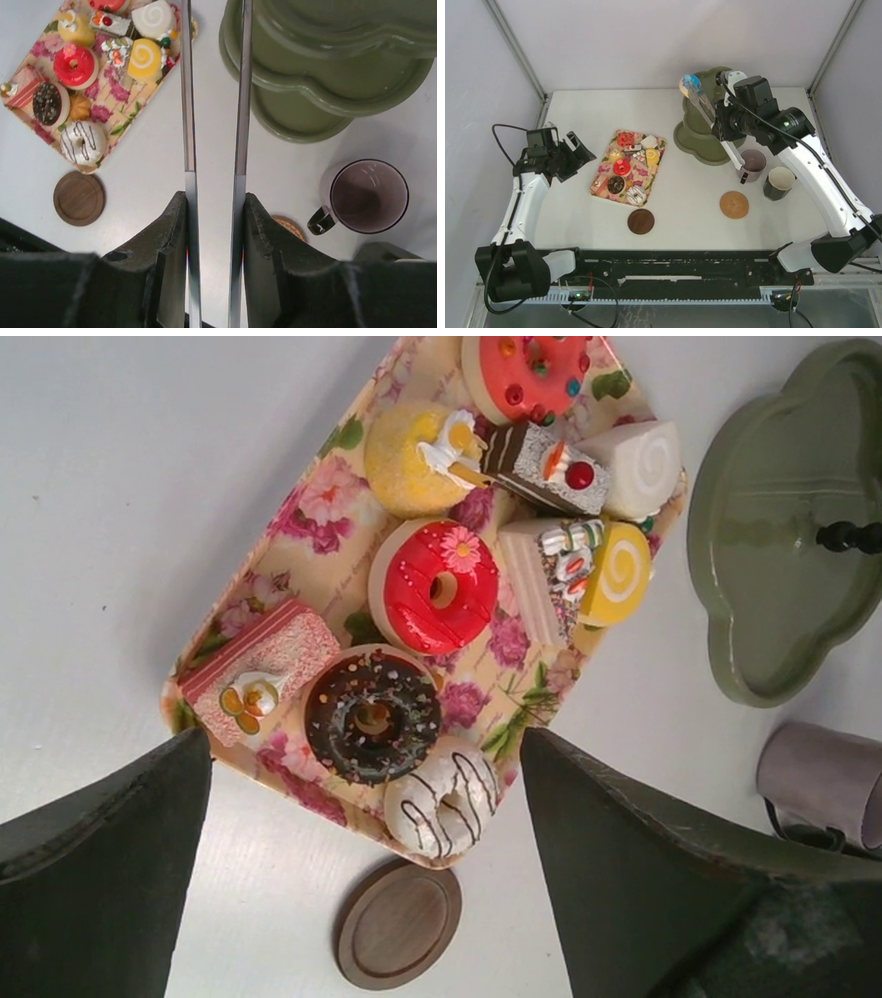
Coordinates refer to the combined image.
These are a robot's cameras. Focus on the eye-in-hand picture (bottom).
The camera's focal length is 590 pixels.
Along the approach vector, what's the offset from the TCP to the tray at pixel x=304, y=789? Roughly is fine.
6 cm
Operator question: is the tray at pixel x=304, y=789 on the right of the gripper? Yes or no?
No
